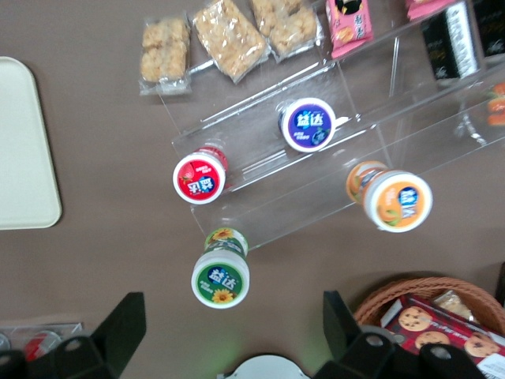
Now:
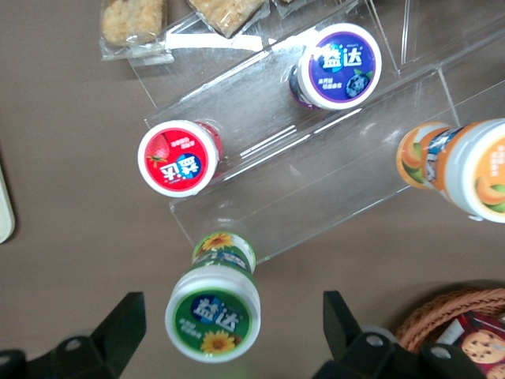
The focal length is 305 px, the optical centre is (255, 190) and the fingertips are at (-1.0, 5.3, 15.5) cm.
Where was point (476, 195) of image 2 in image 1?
[379, 216]
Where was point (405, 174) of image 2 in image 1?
[351, 195]
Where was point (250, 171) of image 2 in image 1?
[247, 186]
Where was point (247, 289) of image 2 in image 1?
[242, 265]
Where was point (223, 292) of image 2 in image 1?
[227, 266]
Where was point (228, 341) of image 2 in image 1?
[229, 295]
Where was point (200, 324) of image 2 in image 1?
[212, 284]
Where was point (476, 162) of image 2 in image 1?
[378, 197]
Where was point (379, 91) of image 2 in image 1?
[337, 138]
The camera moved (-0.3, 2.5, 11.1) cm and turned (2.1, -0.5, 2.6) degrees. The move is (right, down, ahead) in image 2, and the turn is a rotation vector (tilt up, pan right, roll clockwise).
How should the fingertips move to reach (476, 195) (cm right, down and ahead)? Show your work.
In image 1: (379, 216)
Lens distortion: small
Without the rotation = (379, 216) rotated by (-2.1, 0.5, -2.6) degrees = (384, 222)
Parallax in x = 384 - 476 = -92 px
Pixels from centre = 384 - 255 = 129 px
Depth = (focal length × move right - pixels from centre × move ahead) / parallax = (305 × (-0.3) - 129 × 11.1) / (-92) = (-91.5 - 1431.9) / (-92) = -1523.4 / (-92) = 16.6 cm
Right of the camera = (x - centre x) × depth / focal length = (476 - 255) × 16.6 / 305 = 12.0 cm
Down from the camera = (y - centre y) × depth / focal length = (195 - 190) × 16.6 / 305 = 0.3 cm
From the fingertips = (right, down, depth) - fingertips = (12.0, 0.3, 16.6) - (-1.0, 5.3, 15.5) = (13.0, -5.0, 1.1) cm
Between the fingers? no
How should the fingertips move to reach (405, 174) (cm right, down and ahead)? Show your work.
In image 1: (351, 195)
Lens distortion: small
Without the rotation = (351, 195) rotated by (-2.1, 0.5, -2.6) degrees = (354, 202)
Parallax in x = 354 - 405 = -51 px
Pixels from centre = 354 - 255 = 99 px
Depth = (focal length × move right - pixels from centre × move ahead) / parallax = (305 × (-0.3) - 99 × 11.1) / (-51) = (-91.5 - 1098.9) / (-51) = -1190.4 / (-51) = 23.3 cm
Right of the camera = (x - centre x) × depth / focal length = (405 - 255) × 23.3 / 305 = 11.5 cm
Down from the camera = (y - centre y) × depth / focal length = (174 - 190) × 23.3 / 305 = -1.2 cm
From the fingertips = (right, down, depth) - fingertips = (11.5, -1.2, 23.3) - (-1.0, 5.3, 15.5) = (12.5, -6.5, 7.8) cm
Between the fingers? no
